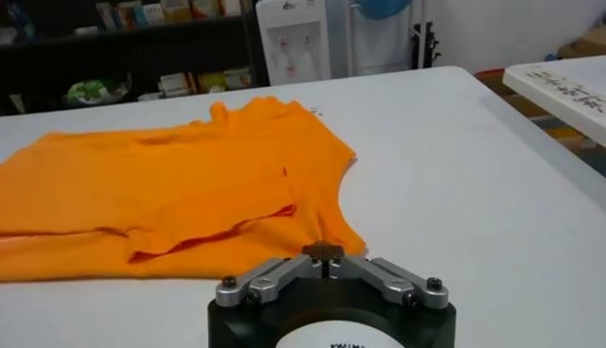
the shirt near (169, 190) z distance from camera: 14.3 inches.
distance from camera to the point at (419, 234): 10.2 inches.
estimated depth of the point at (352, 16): 64.9 inches.
